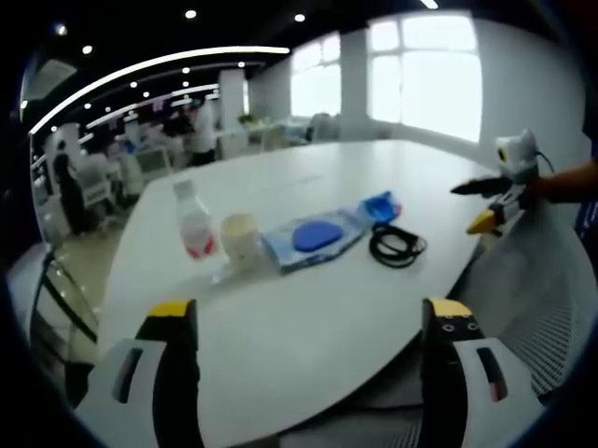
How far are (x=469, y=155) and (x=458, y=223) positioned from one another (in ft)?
6.82

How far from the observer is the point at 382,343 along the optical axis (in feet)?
0.68

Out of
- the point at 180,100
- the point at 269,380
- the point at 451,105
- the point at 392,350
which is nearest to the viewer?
the point at 269,380

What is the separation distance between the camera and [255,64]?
14.750ft

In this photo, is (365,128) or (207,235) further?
(365,128)

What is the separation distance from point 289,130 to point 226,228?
10.343 feet

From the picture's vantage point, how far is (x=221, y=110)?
4.68m

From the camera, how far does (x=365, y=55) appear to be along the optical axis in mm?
2183

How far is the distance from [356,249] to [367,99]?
3.03 meters

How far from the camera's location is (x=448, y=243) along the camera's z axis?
37.5 cm

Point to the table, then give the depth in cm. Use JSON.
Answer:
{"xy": [374, 163], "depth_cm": 94.0}

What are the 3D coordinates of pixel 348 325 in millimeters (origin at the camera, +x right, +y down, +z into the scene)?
(56, 141, 237)

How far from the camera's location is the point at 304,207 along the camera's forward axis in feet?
1.74

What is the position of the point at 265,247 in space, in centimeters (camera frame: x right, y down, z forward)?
(-8.1, 5.4, 38.3)

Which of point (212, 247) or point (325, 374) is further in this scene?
point (212, 247)

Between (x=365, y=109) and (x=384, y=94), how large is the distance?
0.41 m

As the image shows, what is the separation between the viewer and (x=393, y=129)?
8.067ft

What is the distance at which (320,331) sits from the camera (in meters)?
0.23
